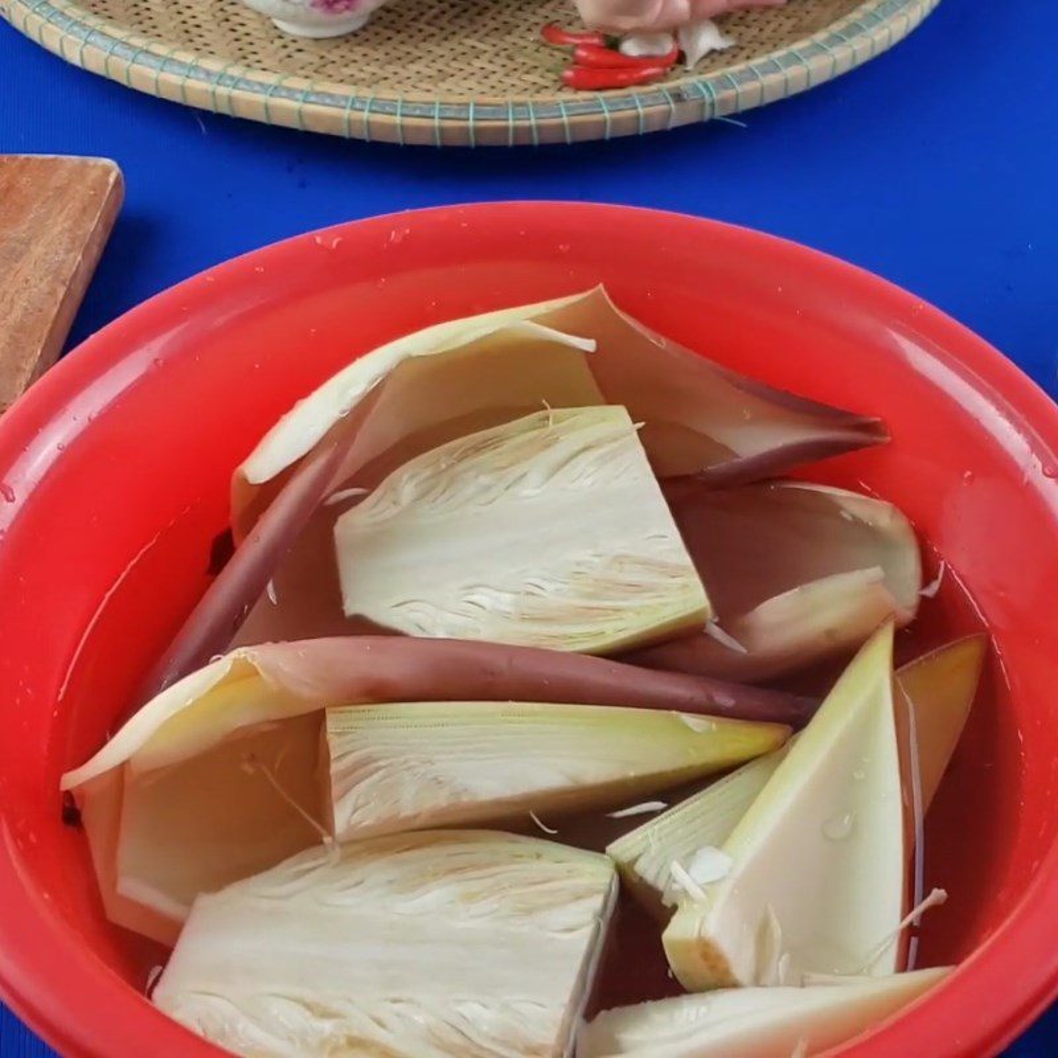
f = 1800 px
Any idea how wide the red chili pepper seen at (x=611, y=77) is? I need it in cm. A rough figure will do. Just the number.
1

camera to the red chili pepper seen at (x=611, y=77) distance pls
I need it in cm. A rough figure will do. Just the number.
81

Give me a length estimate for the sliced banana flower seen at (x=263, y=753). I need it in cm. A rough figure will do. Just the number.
22

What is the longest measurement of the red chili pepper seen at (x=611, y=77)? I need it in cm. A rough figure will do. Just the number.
5

